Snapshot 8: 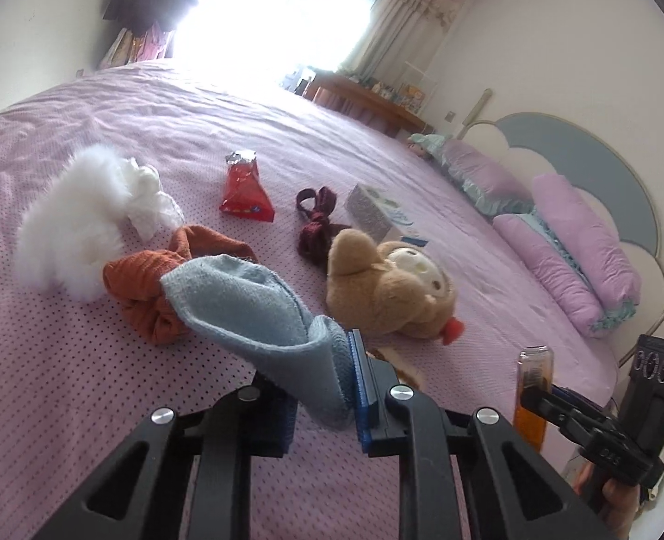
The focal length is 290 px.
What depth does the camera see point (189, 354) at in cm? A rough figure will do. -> Its depth is about 13 cm.
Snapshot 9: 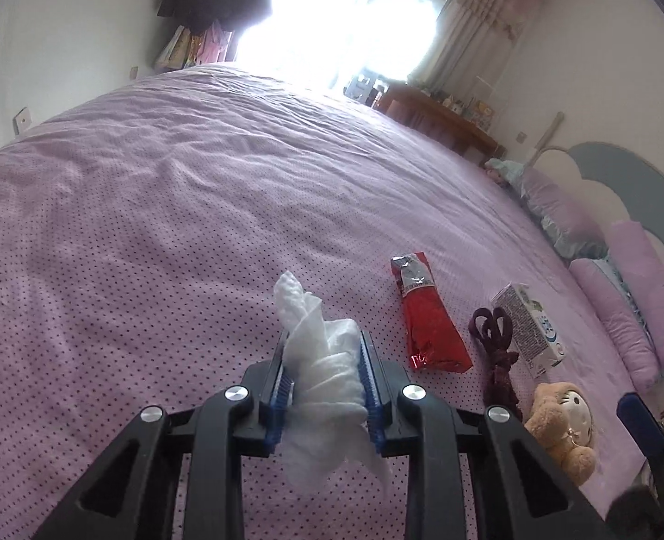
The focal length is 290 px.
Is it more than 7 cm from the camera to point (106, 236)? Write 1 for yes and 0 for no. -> 1
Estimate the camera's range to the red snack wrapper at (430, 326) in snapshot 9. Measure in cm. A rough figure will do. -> About 19 cm from the camera.
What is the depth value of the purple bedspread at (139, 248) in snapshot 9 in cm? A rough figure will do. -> The camera is 15 cm from the purple bedspread at (139, 248) in snapshot 9.
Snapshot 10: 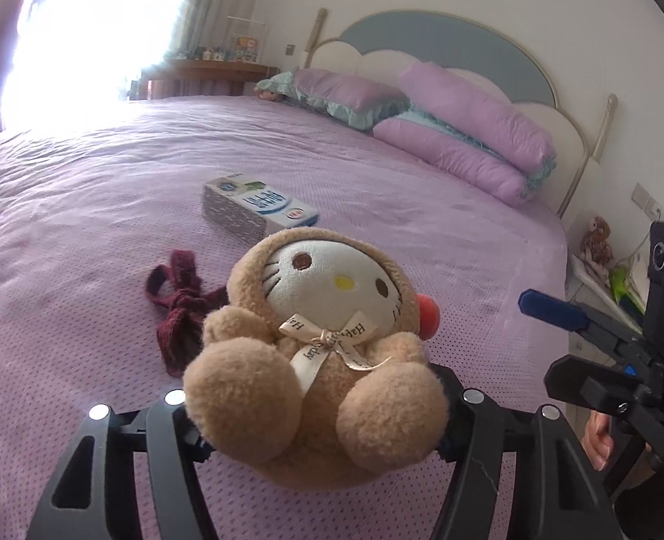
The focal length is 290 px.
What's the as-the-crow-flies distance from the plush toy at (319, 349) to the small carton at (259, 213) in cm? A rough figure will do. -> 16 cm
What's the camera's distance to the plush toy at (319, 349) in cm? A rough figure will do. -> Its depth is about 9 cm.
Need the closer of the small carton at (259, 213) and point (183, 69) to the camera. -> The nearer one is the small carton at (259, 213).
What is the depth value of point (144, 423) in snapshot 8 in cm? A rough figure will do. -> Around 6 cm.
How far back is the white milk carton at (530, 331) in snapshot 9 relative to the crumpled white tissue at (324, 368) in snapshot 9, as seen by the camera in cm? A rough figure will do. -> Around 16 cm deeper.
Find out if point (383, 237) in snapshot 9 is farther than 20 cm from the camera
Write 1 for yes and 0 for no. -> 1
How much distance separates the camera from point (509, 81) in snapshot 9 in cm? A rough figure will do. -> Estimated at 172 cm.
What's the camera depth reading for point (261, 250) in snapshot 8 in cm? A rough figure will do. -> Roughly 22 cm from the viewpoint.
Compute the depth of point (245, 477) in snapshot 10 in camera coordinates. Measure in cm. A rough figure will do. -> I'd say 10 cm.
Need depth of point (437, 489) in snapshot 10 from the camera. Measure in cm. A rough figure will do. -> 12 cm from the camera.
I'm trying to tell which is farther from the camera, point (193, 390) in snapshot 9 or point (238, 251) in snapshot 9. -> I'd go with point (238, 251) in snapshot 9.
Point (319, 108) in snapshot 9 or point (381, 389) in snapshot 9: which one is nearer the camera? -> Point (381, 389) in snapshot 9, it seems.
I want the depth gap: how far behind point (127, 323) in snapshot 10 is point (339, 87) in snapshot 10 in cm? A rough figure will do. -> Estimated 95 cm.
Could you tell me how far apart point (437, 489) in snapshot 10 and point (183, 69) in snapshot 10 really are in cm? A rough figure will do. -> 220 cm or so.
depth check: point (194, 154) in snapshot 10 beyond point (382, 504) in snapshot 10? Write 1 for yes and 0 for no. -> 1
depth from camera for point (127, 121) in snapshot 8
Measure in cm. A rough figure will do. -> The depth is 28 cm.
